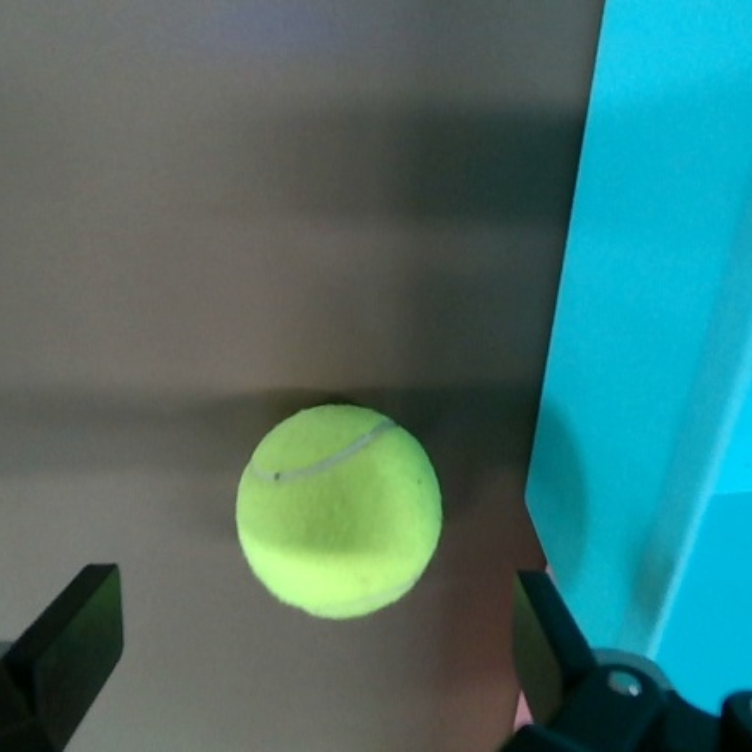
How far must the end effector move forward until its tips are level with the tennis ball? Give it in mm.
35 mm.
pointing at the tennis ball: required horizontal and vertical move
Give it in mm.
2 mm to the right, 8 mm up.
